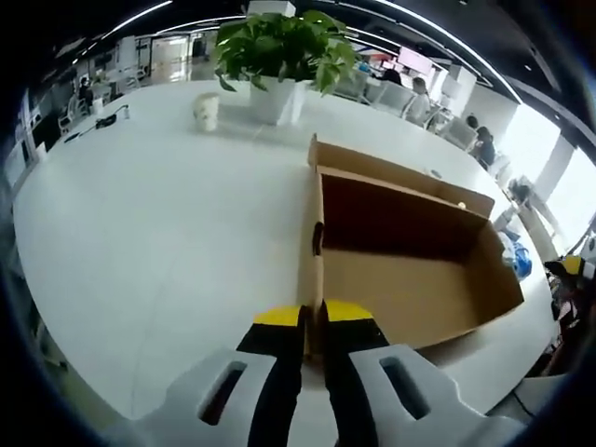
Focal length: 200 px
Could you estimate how far the shoe box at pixel column 410, row 270 is from the camera (meters)? Roughly is fine. Answer in JSON.
Answer: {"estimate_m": 0.23}
Depth estimate for the point at column 193, row 187, please. Use meters. Roughly is fine. Answer in JSON.
Answer: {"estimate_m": 0.26}
quick q: the point at column 358, row 271 farther from cam than the point at column 372, row 350? Answer in JSON.
Answer: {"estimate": true}
How far back is the point at column 349, row 166 relative to the point at column 138, row 208, as seen by the camera (meters)? Roughly is fine. Answer in JSON.
Answer: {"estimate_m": 0.11}
Need depth of the point at column 352, row 179 from the camera. Use meters. Roughly is fine. Answer in JSON.
Answer: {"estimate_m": 0.19}
what depth is the point at column 312, row 99 at
Use meters. Roughly is fine. Answer in JSON.
Answer: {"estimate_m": 0.72}
